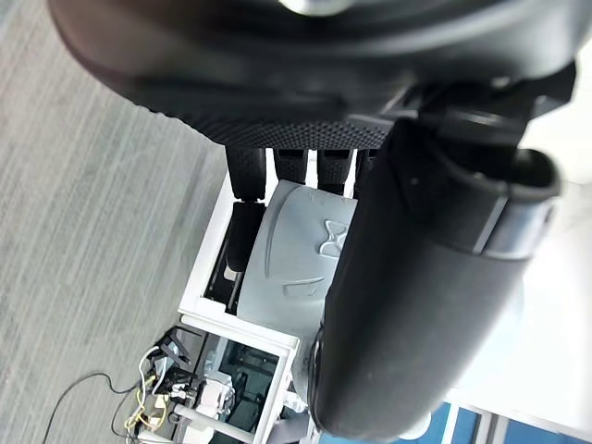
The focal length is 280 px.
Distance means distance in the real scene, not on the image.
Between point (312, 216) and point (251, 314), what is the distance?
4.7cm

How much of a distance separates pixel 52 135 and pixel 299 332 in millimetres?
948

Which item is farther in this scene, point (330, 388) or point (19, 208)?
point (19, 208)

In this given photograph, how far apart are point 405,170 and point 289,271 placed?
69mm

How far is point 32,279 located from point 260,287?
100.7 centimetres

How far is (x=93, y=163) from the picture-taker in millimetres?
843

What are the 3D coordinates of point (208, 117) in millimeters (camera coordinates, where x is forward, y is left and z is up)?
(66, 24, 28)

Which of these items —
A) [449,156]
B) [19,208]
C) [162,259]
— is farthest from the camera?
[162,259]

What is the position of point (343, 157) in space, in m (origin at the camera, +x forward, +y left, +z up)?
(0.128, -0.015, 0.037)

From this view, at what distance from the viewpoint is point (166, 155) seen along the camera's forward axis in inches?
44.43

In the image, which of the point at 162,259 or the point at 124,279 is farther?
the point at 162,259

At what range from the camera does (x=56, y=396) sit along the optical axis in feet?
3.065

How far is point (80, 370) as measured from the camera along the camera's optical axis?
3.310 feet

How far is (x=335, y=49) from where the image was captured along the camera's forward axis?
0.122ft

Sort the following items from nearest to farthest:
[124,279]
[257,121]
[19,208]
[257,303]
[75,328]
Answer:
[257,121] < [257,303] < [19,208] < [75,328] < [124,279]

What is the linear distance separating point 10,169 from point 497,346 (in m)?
0.972

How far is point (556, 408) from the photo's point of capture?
137.7cm

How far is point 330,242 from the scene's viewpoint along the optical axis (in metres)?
0.106

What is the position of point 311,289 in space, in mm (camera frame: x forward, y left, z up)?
(102, 0, -19)

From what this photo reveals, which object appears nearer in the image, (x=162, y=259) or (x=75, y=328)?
(x=75, y=328)

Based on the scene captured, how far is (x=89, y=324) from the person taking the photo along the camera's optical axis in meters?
0.992

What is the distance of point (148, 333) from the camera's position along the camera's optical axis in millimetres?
1349

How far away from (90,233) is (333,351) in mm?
1105
